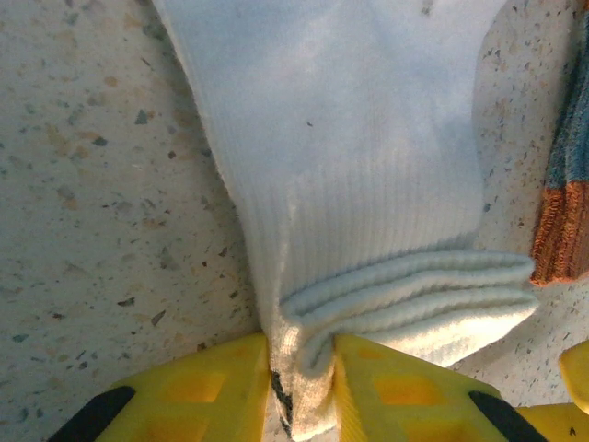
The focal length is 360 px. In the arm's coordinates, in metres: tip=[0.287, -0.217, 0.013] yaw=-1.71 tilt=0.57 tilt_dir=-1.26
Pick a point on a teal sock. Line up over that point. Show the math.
Teal sock: at (563, 230)
Spot straight below the gripper: (299, 352)
Offset right in the image ≈ 0.111 m
Offset up in the image ≈ 0.019 m
Image right, in the arm's axes = (cos(yaw), sin(yaw)) = (cos(-1.71), sin(-1.71)) = (-0.139, -0.990)
Image up, in the arm's axes = (-sin(yaw), cos(yaw)) = (0.990, -0.139)
Move = offset right × image right + offset up × image up = 0.111 × (-0.139, -0.990) + 0.019 × (0.990, -0.139) = (0.003, -0.113) m
Goal = tip + move = (0.287, -0.217) + (0.003, -0.113) = (0.290, -0.330) m
Length of the move = √(0.003² + (-0.113)²) = 0.113 m
Lined up before moving (within 0.02 m)? 0.113 ≥ 0.02, so no
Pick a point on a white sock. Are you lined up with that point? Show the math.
White sock: at (349, 157)
Spot straight below the gripper: (299, 352)
Offset right in the image ≈ 0.013 m
Offset up in the image ≈ 0.049 m
Image right, in the arm's axes = (cos(yaw), sin(yaw)) = (cos(-1.71), sin(-1.71)) = (-0.139, -0.990)
Image up, in the arm's axes = (-sin(yaw), cos(yaw)) = (0.990, -0.139)
Move = offset right × image right + offset up × image up = 0.013 × (-0.139, -0.990) + 0.049 × (0.990, -0.139) = (0.047, -0.020) m
Goal = tip + move = (0.287, -0.217) + (0.047, -0.020) = (0.334, -0.237) m
Length of the move = √(0.047² + (-0.020)²) = 0.051 m
Lined up (within 0.02 m)? 0.051 ≥ 0.02, so no
